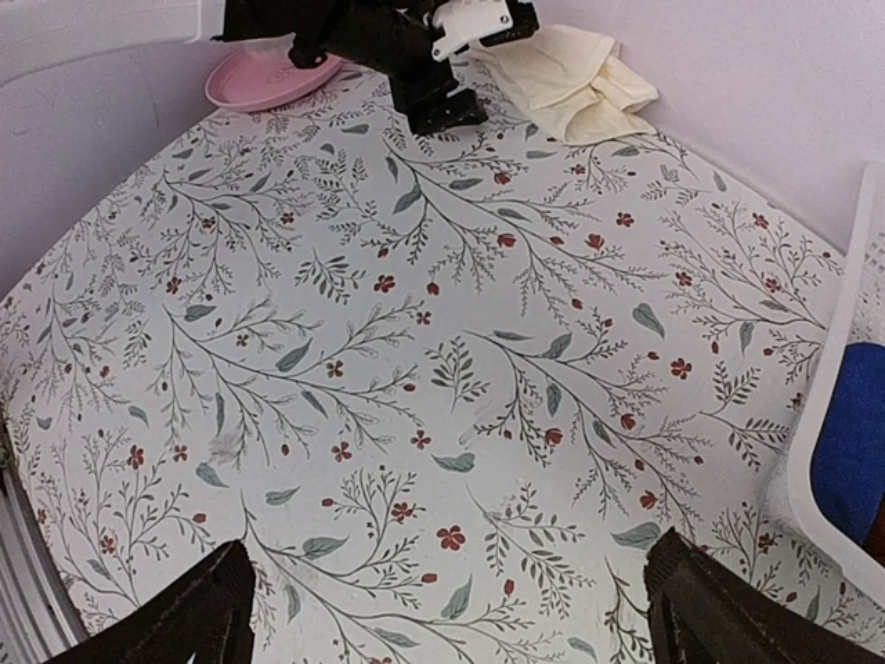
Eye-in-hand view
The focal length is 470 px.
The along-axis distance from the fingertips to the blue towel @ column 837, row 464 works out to 0.095 m.
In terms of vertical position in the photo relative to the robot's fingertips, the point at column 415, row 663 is further down.
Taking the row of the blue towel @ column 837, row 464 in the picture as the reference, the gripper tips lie below it.
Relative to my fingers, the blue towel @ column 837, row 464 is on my right.
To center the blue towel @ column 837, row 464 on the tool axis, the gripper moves 0.243 m to the right and 0.080 m down.
